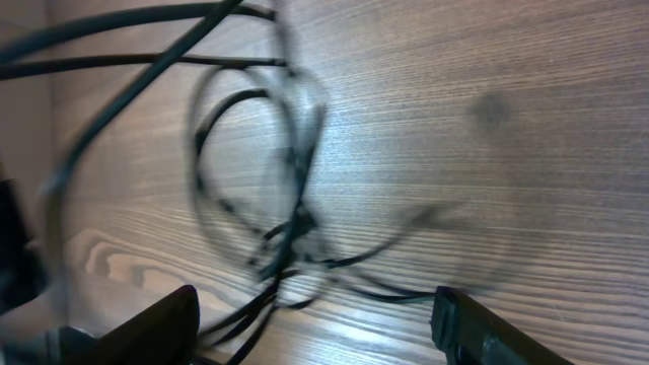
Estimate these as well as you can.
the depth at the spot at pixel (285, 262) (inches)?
16.5 inches
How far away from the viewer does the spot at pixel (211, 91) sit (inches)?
18.6 inches
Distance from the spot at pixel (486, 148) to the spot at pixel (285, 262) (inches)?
10.4 inches
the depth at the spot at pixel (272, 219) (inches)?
16.7 inches
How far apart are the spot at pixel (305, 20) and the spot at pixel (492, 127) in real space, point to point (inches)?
9.4 inches
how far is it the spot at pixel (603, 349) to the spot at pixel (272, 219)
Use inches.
13.5 inches
